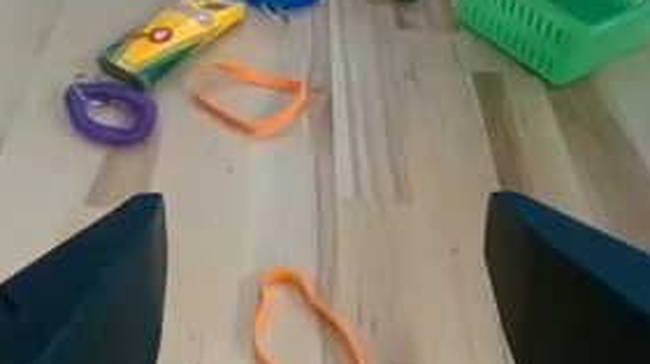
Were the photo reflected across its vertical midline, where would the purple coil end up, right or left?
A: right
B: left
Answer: A
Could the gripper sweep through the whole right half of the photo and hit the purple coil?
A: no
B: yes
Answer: A
